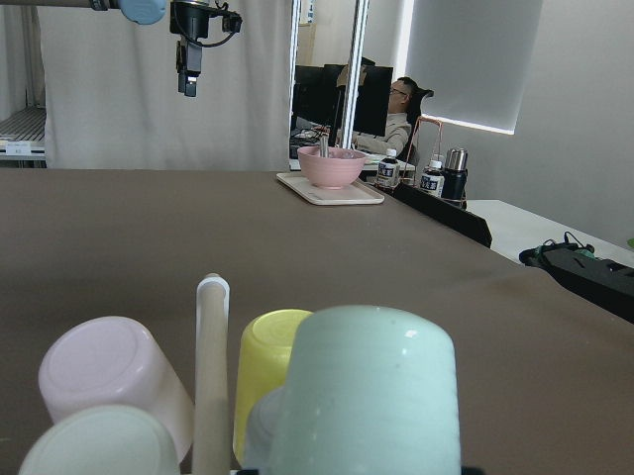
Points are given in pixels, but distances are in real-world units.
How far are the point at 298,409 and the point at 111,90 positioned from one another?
6.115ft

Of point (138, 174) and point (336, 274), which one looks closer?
point (336, 274)

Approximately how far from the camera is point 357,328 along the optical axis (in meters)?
0.135

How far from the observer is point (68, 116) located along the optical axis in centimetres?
169.3

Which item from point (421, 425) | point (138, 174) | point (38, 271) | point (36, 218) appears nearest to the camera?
point (421, 425)

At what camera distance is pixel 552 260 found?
84.8 cm

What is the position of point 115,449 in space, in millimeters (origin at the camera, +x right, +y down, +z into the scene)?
(-80, 84, 179)

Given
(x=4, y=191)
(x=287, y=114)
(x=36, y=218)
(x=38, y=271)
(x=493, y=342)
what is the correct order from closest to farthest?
(x=493, y=342) → (x=38, y=271) → (x=36, y=218) → (x=4, y=191) → (x=287, y=114)

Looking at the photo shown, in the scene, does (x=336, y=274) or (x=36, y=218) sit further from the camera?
(x=36, y=218)

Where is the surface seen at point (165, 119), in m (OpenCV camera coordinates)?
(-0.607, -0.466, 1.826)

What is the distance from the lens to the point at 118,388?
217mm

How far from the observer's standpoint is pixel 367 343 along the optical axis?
0.428ft

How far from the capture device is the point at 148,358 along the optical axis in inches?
9.15

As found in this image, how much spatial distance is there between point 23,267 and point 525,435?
0.691m

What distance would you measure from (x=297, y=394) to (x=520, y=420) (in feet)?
1.347

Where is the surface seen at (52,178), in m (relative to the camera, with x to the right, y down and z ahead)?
(-0.662, -0.143, 1.138)

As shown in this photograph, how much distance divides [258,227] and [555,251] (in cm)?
59.4

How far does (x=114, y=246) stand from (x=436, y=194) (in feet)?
2.702

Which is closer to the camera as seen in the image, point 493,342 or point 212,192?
point 493,342

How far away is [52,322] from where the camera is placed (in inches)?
21.52

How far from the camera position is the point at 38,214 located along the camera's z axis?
0.892 metres

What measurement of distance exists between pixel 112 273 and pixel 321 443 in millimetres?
640

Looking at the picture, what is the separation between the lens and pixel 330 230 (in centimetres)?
96.5
